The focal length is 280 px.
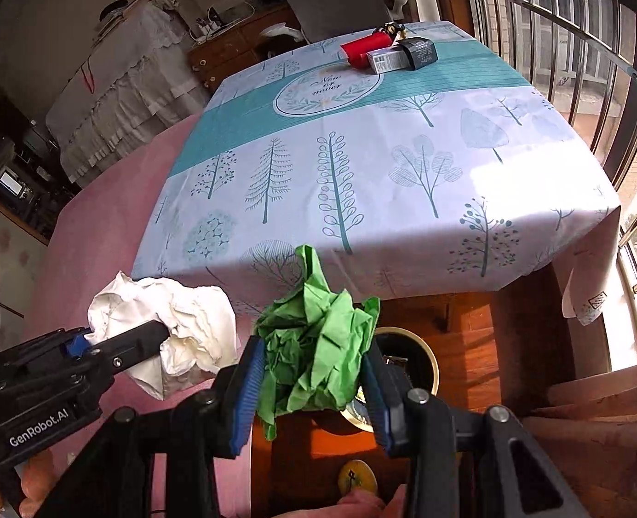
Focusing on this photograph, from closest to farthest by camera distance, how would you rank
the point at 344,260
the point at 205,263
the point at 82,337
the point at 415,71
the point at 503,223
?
1. the point at 82,337
2. the point at 503,223
3. the point at 344,260
4. the point at 205,263
5. the point at 415,71

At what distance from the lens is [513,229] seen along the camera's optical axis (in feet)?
0.71

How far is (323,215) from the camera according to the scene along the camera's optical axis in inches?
11.16

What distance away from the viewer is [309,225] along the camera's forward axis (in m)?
0.28

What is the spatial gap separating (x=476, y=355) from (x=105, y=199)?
1548 mm

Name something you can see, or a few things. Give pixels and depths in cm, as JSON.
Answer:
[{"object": "round trash bin", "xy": [420, 361], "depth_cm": 62.0}, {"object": "crinkled bright green paper wad", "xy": [317, 343], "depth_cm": 10.3}]

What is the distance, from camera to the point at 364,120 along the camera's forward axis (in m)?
0.34

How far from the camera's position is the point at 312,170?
0.32 meters

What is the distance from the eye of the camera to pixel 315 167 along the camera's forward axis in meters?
0.32

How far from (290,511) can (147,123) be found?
2.14 m

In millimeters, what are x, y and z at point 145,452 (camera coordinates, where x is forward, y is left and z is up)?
(56, 50, -56)

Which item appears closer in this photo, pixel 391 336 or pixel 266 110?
pixel 266 110

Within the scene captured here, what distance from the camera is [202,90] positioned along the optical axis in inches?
55.76

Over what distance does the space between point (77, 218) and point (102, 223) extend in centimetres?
49.2

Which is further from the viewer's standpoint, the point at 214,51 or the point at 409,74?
the point at 214,51

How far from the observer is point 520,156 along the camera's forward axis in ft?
0.76

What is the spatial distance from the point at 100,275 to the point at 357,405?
0.85 meters

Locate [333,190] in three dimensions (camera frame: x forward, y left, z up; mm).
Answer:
(295, -16, 73)
